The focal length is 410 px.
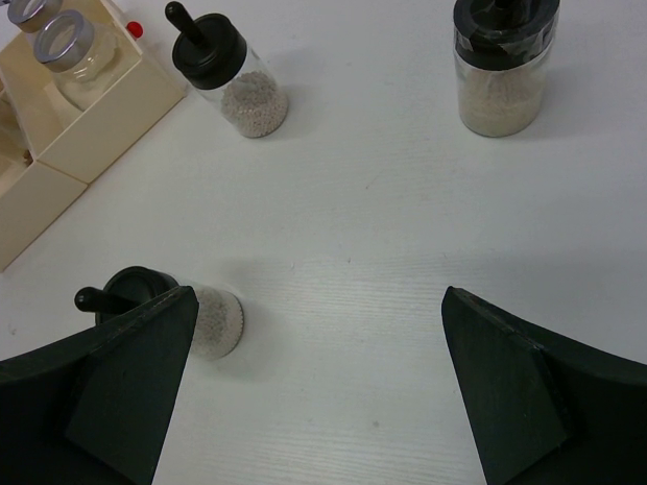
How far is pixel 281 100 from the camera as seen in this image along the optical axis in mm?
410

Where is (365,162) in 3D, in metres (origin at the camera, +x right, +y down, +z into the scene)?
(0.039, -0.074, 0.377)

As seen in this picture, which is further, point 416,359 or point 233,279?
point 233,279

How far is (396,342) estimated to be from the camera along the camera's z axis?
0.323 metres

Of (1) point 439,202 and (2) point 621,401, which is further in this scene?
(1) point 439,202

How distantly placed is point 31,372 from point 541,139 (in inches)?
14.12

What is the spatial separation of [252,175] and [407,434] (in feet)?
0.898

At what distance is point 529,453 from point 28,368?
3.96 inches

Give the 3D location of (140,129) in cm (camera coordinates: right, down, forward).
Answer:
(-21.8, -13.4, 48.2)

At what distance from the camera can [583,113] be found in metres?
0.323

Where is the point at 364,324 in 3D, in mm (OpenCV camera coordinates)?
(33, 67, 335)

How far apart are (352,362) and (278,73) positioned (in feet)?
1.021

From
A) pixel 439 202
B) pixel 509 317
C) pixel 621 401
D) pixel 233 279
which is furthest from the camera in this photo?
pixel 233 279

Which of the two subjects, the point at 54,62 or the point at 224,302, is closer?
the point at 224,302

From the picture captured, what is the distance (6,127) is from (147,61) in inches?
8.10

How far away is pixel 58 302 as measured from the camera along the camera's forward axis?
46.1 cm

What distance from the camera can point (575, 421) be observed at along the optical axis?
7.1 centimetres

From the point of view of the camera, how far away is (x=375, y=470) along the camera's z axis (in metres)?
0.302

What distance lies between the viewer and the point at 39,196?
46.5 centimetres

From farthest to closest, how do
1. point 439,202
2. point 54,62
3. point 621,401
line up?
1. point 54,62
2. point 439,202
3. point 621,401

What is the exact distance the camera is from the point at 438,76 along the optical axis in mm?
377

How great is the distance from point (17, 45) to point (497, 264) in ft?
2.106

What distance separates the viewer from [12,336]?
0.471 meters
